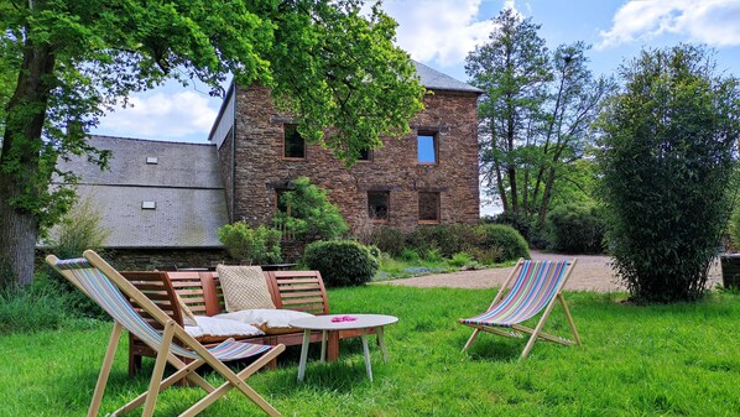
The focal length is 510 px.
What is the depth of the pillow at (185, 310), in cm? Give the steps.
Edges: (175, 290), (185, 326)
Actual span ≈ 29.8 cm
Apparent span = √((185 − 175)² + (326 − 290)²) = 37 px
Depth = focal length × actual span / apparent span = 510 × 29.8 / 37 = 410.8 cm
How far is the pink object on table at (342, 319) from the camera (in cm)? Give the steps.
Edges: (330, 319), (357, 318)
Actual span ≈ 20.9 cm
Apparent span = √((357 − 330)² + (319 − 318)²) = 27 px
Depth = focal length × actual span / apparent span = 510 × 20.9 / 27 = 394.8 cm
